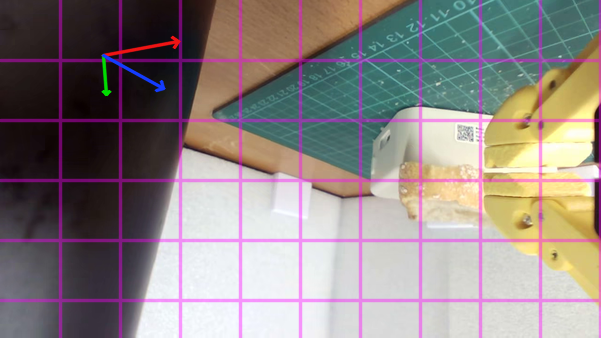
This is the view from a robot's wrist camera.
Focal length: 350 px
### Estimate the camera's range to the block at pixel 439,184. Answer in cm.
24.6 centimeters

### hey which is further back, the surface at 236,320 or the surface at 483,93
the surface at 236,320

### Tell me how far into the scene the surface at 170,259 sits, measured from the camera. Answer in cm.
46.1 centimeters

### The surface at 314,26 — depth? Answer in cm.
22.8 centimeters

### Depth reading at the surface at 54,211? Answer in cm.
6.8 centimeters

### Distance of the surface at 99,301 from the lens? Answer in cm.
7.7 centimeters

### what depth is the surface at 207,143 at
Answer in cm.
47.9 centimeters

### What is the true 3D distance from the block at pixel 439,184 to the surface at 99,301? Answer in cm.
22.4 centimeters

